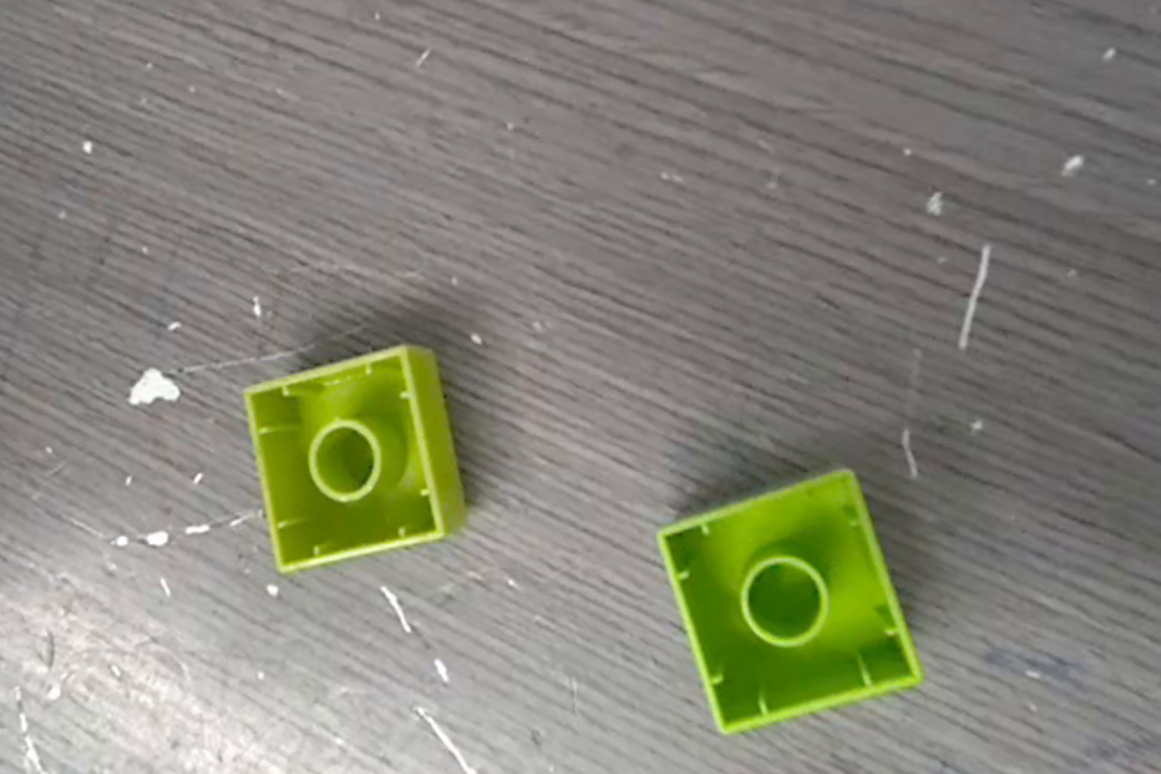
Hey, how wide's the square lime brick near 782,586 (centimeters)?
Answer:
Roughly 3.2 centimetres
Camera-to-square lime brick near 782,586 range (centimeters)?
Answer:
Roughly 19.4 centimetres
